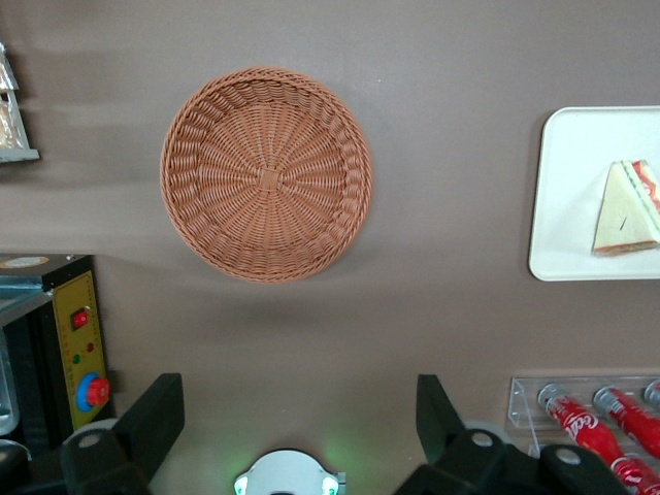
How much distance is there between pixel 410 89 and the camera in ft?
1.883

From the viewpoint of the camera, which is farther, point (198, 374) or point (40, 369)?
point (198, 374)

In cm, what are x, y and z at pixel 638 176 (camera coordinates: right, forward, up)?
(45.2, 58.7, 11.2)

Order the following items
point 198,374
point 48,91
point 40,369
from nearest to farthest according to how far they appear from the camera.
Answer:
point 40,369
point 48,91
point 198,374

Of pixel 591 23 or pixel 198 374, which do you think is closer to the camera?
pixel 591 23

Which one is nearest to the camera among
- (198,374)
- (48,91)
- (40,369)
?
(40,369)

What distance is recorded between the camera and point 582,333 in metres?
0.674

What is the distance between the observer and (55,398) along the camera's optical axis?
0.547 meters

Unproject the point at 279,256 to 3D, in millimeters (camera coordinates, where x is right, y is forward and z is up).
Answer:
(-80, 607, -5)

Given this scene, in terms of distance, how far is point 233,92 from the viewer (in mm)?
534

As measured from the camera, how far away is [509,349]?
0.678 meters

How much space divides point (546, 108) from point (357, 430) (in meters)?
0.607

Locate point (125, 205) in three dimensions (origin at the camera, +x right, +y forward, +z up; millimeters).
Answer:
(-316, 607, 72)

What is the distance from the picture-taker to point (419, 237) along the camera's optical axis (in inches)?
24.71

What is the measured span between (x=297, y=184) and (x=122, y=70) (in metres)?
0.292

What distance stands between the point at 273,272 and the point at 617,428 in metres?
0.667

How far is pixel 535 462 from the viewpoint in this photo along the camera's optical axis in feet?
0.335

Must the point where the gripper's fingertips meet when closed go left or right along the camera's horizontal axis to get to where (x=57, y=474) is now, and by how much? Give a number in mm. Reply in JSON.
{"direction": "left", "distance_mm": 56}

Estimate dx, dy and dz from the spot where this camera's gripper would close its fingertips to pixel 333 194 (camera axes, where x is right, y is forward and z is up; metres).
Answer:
(0.013, 0.430, 0.139)

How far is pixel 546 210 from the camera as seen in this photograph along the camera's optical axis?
0.619 m

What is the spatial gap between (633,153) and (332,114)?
459mm

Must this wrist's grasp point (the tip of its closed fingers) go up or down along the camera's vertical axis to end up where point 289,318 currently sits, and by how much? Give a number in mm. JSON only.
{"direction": "down", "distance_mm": 55}

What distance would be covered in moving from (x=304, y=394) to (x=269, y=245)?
0.272 m

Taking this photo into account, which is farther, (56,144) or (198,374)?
(198,374)

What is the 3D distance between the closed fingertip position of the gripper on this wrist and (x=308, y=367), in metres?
0.536

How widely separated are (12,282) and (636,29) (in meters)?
0.904

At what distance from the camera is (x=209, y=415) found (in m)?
0.698
